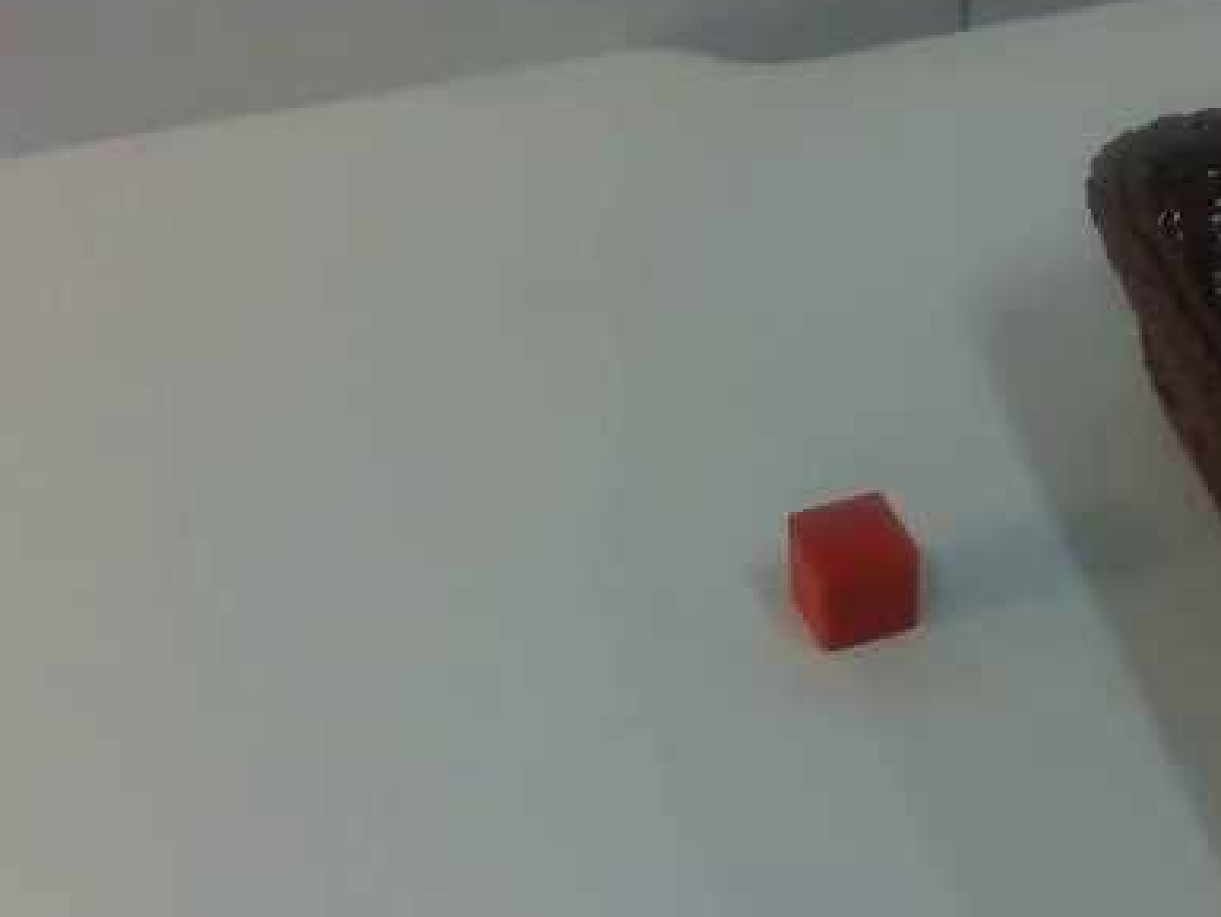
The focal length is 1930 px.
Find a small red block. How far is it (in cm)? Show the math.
Position in the image: (855, 564)
Edge pixels: (838, 504), (872, 639)
Span in the image = √((872 - 838)² + (639 - 504)²) = 139 px
Real span ≈ 3.9 cm
Distance from the camera = focal length × real span / span in the image = 1930 × 3.9 / 139 = 54.2 cm
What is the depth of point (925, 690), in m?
0.533
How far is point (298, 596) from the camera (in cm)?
56.0
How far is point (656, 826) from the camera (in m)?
0.503
